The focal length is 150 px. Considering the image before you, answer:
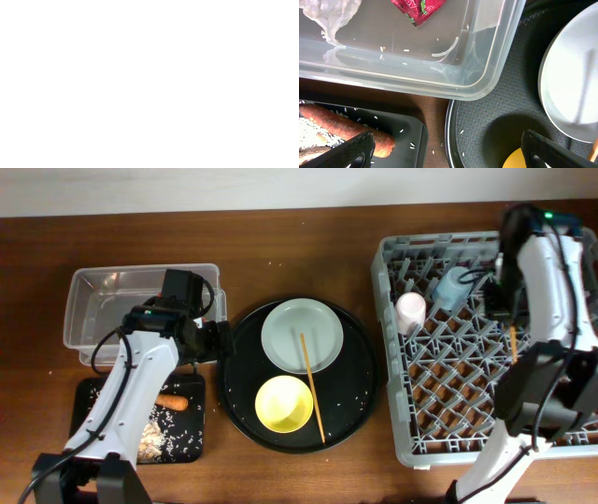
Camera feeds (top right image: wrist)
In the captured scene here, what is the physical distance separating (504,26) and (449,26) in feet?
0.345

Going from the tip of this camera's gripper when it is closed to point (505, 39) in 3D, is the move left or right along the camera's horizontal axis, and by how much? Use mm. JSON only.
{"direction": "right", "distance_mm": 35}

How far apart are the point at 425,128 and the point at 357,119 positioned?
0.305 ft

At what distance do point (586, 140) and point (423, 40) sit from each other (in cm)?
25.4

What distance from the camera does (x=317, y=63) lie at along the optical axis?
7.18 inches

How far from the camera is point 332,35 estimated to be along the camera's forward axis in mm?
167

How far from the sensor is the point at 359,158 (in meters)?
0.081

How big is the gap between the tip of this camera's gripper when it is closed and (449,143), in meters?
0.115

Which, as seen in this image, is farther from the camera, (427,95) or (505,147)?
(505,147)

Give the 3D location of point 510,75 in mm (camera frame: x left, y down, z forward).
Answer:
(-82, -11, 203)

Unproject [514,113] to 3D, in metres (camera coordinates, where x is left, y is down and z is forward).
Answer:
(-0.093, 0.041, 0.215)

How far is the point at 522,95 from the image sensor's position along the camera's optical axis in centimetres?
21.0

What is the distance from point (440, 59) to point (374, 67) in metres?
0.084

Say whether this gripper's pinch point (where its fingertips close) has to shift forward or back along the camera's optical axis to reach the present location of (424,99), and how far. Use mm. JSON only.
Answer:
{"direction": "forward", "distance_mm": 110}

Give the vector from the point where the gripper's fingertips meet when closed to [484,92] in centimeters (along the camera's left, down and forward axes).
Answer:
(-2.4, -2.8, 0.4)

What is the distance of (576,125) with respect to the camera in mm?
219

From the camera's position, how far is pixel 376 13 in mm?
176

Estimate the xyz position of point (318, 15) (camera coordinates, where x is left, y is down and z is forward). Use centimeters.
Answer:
(13.3, -7.0, 15.3)

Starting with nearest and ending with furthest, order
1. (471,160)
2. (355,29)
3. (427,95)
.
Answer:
(427,95)
(355,29)
(471,160)

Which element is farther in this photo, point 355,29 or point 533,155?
point 355,29

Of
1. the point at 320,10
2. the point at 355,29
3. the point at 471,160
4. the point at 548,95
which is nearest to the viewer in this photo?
the point at 320,10

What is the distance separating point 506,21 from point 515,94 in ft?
0.466

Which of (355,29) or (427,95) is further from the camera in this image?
(355,29)

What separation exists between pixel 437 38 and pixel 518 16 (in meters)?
0.114

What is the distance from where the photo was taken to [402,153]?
8.57 inches

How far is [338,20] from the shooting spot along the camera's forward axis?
164 mm

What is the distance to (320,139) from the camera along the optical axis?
0.203 metres
